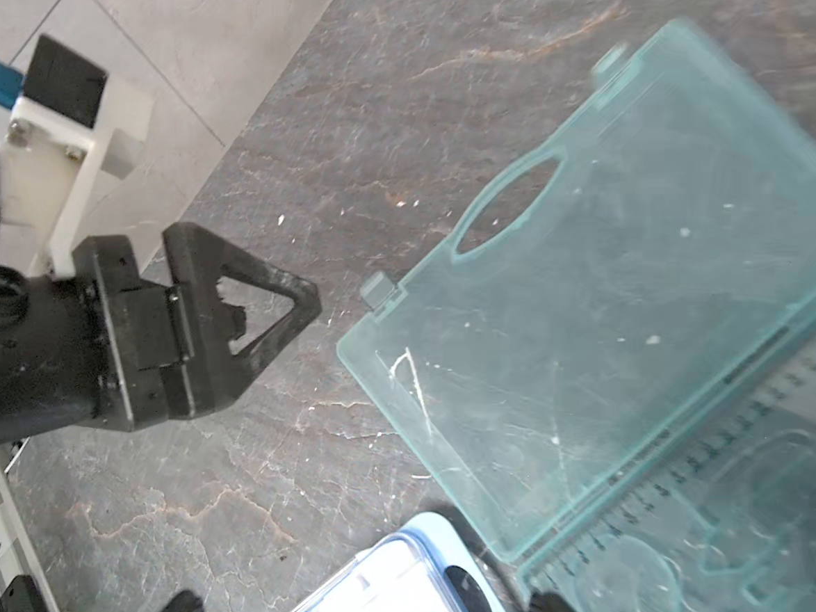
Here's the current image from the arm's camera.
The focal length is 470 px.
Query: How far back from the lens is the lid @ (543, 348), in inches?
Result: Close to 11.8in.
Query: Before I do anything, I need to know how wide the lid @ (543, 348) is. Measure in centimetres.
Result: Around 20.2cm, I'd say.
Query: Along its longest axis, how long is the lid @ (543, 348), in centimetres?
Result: I make the lid @ (543, 348) about 30.3cm.
